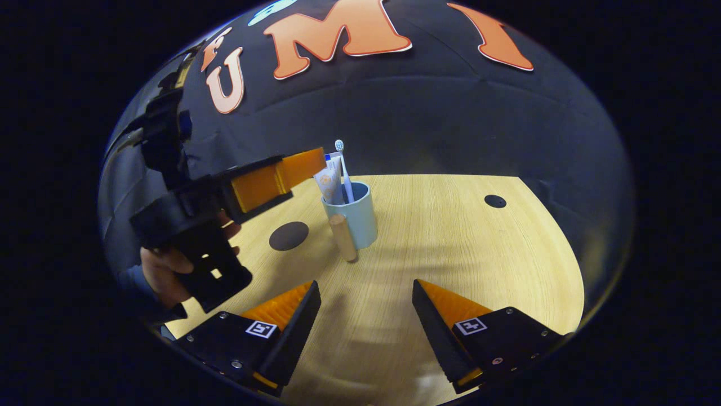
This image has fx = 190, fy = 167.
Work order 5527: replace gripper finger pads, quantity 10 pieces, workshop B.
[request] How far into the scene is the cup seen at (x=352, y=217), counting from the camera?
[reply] Depth: 0.249 metres.
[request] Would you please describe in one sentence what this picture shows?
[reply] A fisheye view shows a wooden table with a pale blue-green cup holding a toothbrush and a tube, with black and orange gripper jaws in the foreground, another gripper held by a hand at the left, and large letters on a dark backdrop behind.
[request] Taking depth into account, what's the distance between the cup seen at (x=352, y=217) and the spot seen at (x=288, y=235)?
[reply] 0.171 metres or so.
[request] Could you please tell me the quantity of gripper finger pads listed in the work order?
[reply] The work order lists 10 pieces.
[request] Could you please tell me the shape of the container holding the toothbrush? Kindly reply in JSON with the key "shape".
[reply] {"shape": "cylindrical"}
